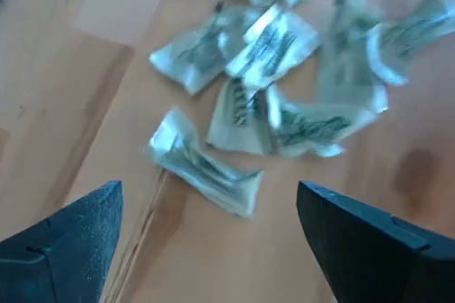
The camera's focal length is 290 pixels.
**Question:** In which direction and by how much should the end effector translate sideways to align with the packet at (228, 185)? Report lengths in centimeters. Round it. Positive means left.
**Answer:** -1

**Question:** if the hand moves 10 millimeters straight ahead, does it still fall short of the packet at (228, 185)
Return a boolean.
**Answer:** true

